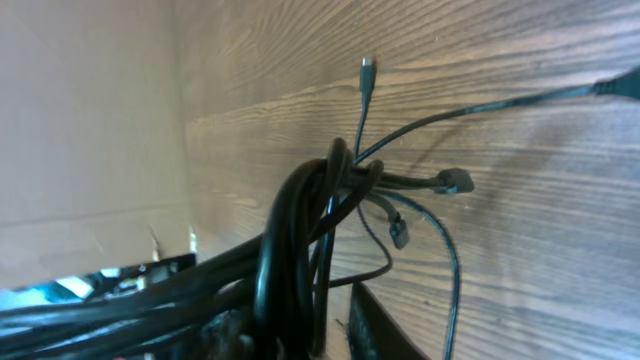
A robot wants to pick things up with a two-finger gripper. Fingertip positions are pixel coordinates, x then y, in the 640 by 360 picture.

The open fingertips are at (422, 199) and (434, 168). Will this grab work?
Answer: Yes

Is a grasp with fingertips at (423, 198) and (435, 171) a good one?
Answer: Yes

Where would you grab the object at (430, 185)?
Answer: [[425, 201], [434, 166]]

